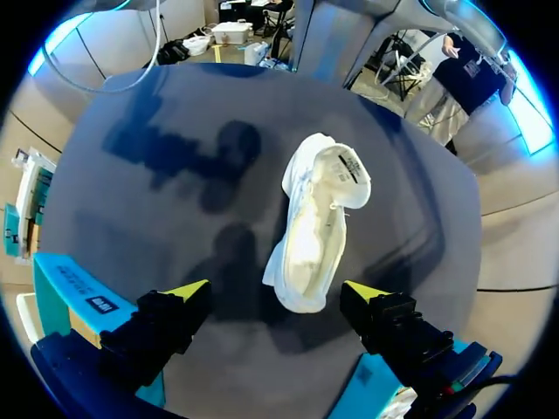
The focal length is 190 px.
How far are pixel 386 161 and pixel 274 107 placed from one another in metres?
0.285

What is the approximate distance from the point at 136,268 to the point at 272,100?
45.7 cm

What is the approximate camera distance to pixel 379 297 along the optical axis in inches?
2.87

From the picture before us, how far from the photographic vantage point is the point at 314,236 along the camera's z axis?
0.287m

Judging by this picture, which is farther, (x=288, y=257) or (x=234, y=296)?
(x=234, y=296)

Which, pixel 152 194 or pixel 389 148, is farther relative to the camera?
pixel 389 148

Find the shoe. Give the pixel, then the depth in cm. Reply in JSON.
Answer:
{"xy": [314, 227], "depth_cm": 28.9}

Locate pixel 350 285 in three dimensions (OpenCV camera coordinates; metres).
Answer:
(0.041, 0.040, 0.093)

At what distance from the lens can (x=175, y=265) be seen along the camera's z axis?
11.04 inches

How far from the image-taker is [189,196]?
30.6cm

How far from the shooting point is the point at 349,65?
56.2cm

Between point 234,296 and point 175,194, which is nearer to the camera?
point 234,296

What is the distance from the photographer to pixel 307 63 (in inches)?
23.43

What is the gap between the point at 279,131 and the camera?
1.144 ft

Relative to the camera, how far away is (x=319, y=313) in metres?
0.290

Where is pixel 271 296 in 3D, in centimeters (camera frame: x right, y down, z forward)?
(-1.1, 13.8, 28.9)

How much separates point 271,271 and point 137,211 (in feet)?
0.928

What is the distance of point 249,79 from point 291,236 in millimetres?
410
